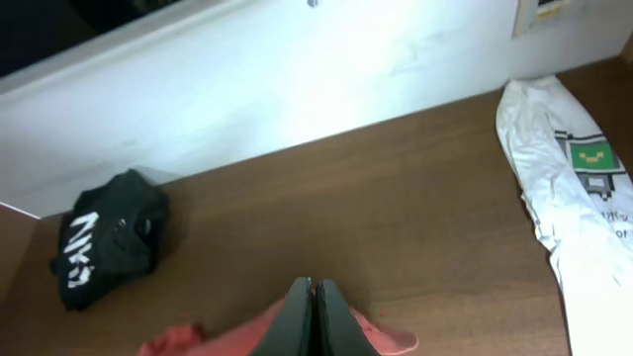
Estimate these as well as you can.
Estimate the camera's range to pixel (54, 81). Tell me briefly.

Relative to the camera, pixel (54, 81) sits at a depth of 613 millimeters.

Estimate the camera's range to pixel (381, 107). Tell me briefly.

Relative to the camera, pixel (381, 107) sits at a depth of 744 millimeters.

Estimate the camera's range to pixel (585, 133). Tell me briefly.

Relative to the camera, pixel (585, 133) sits at a depth of 595 millimeters.

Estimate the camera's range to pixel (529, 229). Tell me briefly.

Relative to the camera, pixel (529, 229) sits at a depth of 551 millimeters.

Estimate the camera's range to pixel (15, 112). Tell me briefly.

Relative to the camera, pixel (15, 112) sits at a depth of 669 millimeters.

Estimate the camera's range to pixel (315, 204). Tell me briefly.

Relative to the camera, pixel (315, 204) sits at a depth of 718 millimeters.

